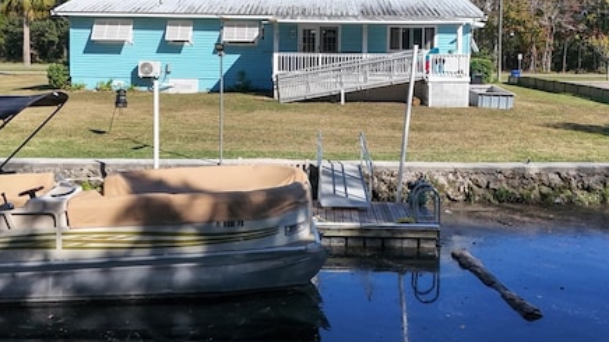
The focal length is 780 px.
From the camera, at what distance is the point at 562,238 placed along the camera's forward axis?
12.0m

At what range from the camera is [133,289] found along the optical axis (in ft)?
28.7

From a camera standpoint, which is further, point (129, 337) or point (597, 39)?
point (597, 39)

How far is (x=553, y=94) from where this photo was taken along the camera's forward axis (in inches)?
1340

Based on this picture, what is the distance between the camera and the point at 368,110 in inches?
958

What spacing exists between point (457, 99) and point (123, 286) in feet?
62.8

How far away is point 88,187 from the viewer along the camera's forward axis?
1343 cm

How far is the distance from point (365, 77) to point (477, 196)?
41.4 feet

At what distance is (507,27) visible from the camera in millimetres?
59697

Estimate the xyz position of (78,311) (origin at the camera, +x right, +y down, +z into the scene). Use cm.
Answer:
(-249, 156, 865)

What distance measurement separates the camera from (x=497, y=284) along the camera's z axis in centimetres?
949

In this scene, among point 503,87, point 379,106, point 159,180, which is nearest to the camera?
point 159,180

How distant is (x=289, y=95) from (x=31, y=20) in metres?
40.8

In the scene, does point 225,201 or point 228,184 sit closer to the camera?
point 225,201

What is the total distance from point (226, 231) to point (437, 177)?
6.33 m

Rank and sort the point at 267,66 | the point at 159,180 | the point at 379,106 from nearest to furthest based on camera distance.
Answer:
the point at 159,180 < the point at 379,106 < the point at 267,66

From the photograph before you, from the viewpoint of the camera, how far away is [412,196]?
1209cm

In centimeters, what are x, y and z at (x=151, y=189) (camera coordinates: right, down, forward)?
(-199, 24, 1021)

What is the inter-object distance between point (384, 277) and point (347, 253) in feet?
3.22

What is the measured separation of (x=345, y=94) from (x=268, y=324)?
19.7 metres

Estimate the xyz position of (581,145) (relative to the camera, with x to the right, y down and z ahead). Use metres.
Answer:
(6.40, -0.58, 18.03)

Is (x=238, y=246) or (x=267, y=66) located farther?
(x=267, y=66)

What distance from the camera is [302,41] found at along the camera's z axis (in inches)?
1179
